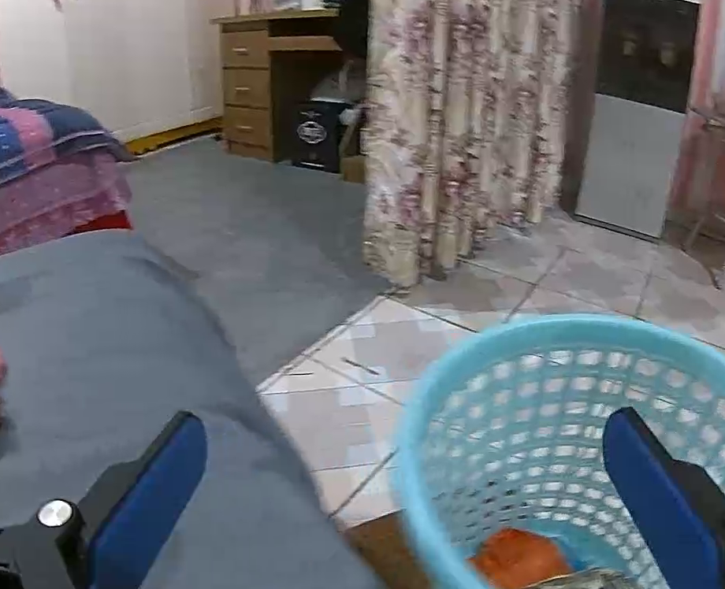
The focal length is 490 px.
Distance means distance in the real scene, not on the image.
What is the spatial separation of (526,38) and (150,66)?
217.4 centimetres

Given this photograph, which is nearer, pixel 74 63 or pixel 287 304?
pixel 287 304

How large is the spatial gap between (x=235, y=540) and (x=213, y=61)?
10.161 ft

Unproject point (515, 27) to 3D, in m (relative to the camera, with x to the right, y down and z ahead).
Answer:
(0.415, -0.739, 1.151)

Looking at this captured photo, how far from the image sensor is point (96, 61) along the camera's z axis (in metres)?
2.13

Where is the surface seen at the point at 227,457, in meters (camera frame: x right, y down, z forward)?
(-0.071, 0.084, 0.235)

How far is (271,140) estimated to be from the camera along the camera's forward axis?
224.0cm

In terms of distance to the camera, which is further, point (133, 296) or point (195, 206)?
point (195, 206)

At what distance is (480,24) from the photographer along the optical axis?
1004mm

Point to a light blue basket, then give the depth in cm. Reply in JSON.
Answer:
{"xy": [529, 462], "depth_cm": 37.0}

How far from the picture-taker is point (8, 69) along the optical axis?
1744 millimetres

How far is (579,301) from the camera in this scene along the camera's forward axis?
123.7 centimetres

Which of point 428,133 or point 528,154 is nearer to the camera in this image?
point 428,133

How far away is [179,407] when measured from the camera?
0.26 meters

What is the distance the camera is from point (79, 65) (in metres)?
2.06

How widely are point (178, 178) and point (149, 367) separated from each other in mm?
2114

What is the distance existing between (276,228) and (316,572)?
59.72 inches

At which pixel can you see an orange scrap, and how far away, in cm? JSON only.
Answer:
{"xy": [515, 553], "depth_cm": 35.0}

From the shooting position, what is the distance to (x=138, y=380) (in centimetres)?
27.7
